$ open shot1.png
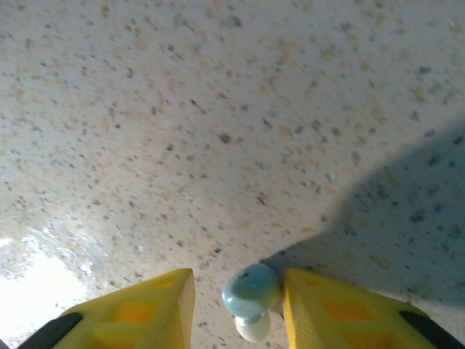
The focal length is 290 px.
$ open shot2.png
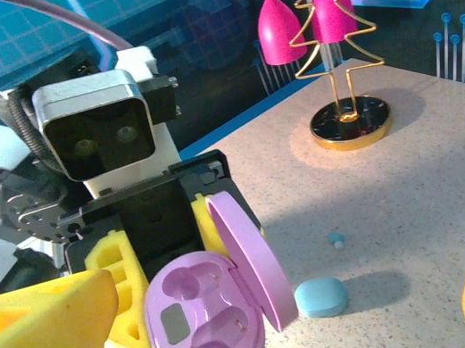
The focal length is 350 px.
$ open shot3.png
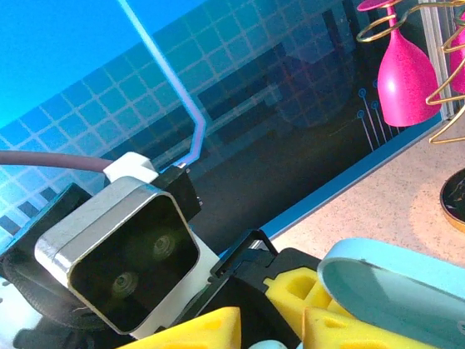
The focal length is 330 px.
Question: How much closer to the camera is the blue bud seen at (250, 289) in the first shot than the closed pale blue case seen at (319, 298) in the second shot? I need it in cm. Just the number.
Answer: 30.1

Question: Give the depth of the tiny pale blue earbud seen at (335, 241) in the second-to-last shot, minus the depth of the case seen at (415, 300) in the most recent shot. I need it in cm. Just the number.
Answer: 37.7

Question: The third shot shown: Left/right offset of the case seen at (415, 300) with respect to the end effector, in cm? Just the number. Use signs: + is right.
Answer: 4.0

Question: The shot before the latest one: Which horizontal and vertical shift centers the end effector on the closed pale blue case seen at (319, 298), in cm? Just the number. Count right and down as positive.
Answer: 3.9, 24.4

